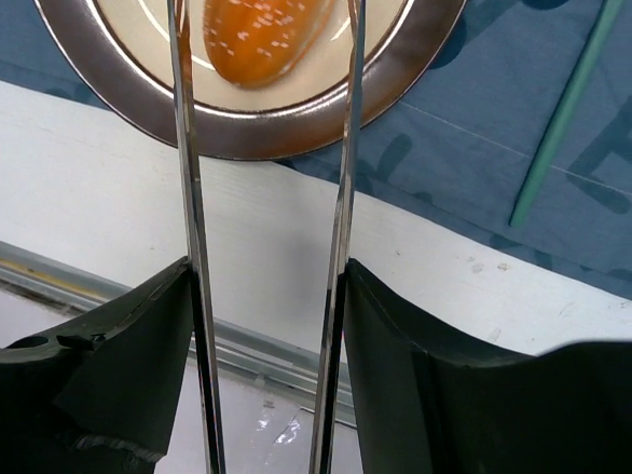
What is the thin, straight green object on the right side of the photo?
A green stick
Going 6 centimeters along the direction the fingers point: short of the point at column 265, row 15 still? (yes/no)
Yes.
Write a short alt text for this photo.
A gripper's two fingers reach over a white surface toward a round dish holding an orange item on a blue cloth.
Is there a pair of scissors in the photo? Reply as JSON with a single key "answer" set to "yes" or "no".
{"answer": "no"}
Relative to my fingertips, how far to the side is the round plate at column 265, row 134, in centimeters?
0.6 centimeters left, approximately.
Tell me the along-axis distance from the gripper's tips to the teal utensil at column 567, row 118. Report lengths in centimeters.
I'd say 10.5 centimeters.
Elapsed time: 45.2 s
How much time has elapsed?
The elapsed time is 45.2 seconds.
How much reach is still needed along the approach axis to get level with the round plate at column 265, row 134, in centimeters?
Roughly 10.1 centimeters.
